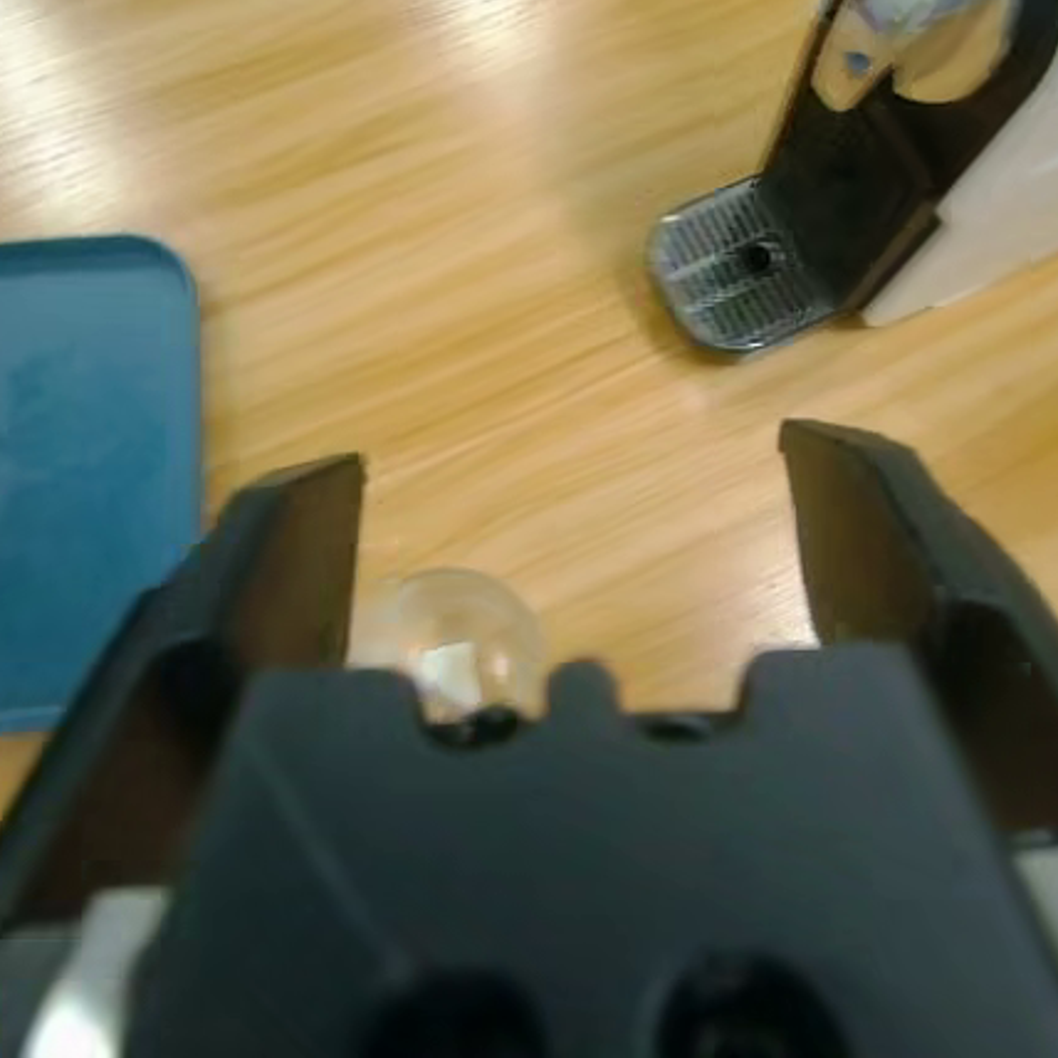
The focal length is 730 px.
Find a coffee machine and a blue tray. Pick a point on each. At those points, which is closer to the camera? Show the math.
Coffee machine: pixel (1036, 43), depth ≈ 21.6 cm
Blue tray: pixel (16, 441), depth ≈ 35.3 cm
Depths: 21.6 < 35.3
Closer: coffee machine
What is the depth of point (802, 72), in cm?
30.5
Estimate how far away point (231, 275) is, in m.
0.377
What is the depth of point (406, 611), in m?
0.344
